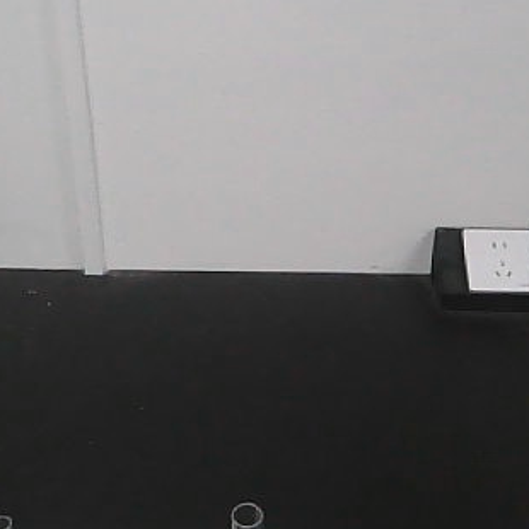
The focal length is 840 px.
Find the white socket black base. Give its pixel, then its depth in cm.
(512, 270), 99.7 cm
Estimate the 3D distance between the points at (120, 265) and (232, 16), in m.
0.352
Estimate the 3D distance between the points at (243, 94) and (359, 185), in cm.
18.1
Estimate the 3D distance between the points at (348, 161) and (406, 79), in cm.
12.0
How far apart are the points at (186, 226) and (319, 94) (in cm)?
24.1
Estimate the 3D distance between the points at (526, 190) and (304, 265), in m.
0.291
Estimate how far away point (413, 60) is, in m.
0.967
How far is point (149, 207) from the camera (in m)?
1.056
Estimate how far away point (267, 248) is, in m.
1.078
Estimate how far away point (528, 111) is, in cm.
98.9
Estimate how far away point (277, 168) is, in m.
1.031
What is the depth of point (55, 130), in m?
1.016
